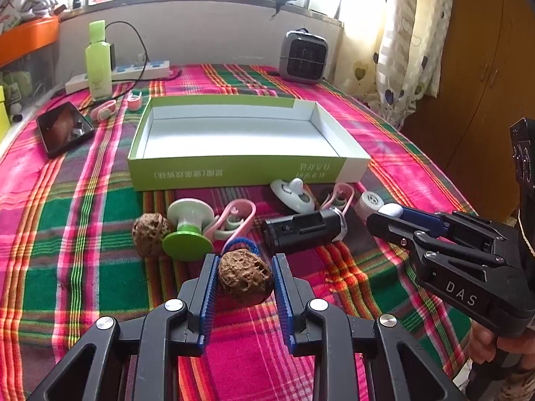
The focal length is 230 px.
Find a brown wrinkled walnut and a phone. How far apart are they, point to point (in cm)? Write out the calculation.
Brown wrinkled walnut: at (245, 278), depth ~ 9.8 cm
Phone: at (64, 128), depth ~ 24.3 cm
Offset across the image ~ 29.2 cm
Depth offset = 24.3 - 9.8 = 14.5 cm
Distance = sqrt(offset across the image**2 + depth offset**2) = sqrt(29.2**2 + 14.5**2) = 32.6 cm
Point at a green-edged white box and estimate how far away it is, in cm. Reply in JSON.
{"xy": [189, 142], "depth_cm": 25.7}
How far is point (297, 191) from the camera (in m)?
0.190
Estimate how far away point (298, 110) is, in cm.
32.4
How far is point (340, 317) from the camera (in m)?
0.066
